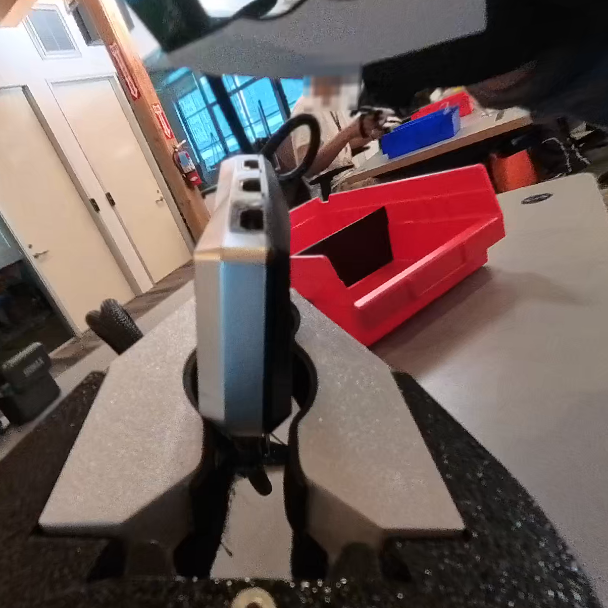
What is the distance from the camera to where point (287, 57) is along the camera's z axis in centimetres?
14.0

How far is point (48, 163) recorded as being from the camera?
4.00 meters

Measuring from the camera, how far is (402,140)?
1.85 metres

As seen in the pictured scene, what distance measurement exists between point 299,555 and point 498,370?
191mm

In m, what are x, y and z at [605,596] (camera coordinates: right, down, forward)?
(0.115, 0.115, 0.169)

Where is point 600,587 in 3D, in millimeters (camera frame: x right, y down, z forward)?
(115, 114, 172)

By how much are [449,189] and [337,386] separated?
0.44 m

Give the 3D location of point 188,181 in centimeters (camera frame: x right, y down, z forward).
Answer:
(-111.8, -113.5, 377.8)

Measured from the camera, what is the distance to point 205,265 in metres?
0.07

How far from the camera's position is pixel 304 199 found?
1.79m

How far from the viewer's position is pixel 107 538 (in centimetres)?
5.6

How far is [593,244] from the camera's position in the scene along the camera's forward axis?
44.0cm

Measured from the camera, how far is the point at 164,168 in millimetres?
3773

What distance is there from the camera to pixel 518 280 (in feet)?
1.40
